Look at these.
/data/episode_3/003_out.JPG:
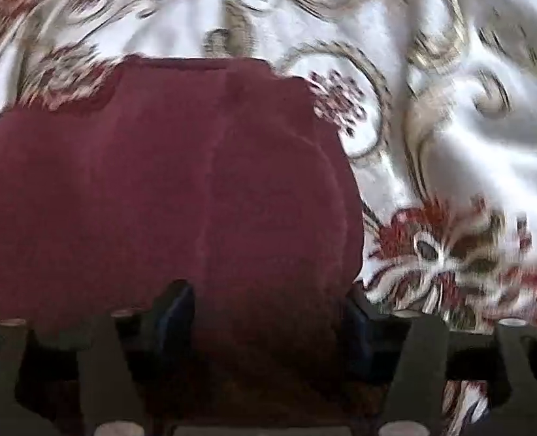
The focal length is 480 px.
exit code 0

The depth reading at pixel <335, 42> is 26.2 centimeters.
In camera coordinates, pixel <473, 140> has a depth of 18.8 centimeters.
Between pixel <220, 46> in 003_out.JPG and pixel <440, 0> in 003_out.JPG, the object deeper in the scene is pixel <220, 46> in 003_out.JPG.
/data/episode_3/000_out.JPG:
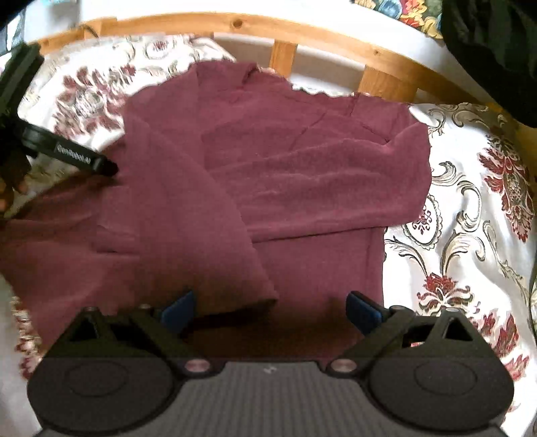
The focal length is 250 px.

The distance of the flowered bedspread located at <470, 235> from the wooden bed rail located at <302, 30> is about 45.6 centimeters.
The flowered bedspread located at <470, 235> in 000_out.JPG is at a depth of 21.8 centimeters.
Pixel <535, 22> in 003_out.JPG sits 21.0 centimeters from the camera.
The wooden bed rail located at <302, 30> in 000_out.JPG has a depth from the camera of 36.4 centimeters.
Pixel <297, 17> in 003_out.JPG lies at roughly 27.9 centimeters from the camera.
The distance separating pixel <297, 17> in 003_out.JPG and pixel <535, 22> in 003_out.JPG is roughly 14.2 centimeters.
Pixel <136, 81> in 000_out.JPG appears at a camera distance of 32.4 centimeters.
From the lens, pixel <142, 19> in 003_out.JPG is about 33.5 centimeters away.
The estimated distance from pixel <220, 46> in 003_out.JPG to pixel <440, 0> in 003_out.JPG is 13.1 centimeters.
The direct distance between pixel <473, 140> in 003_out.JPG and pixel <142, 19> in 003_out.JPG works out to 26.2 centimeters.
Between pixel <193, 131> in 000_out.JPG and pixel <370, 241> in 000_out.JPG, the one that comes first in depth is pixel <370, 241> in 000_out.JPG.
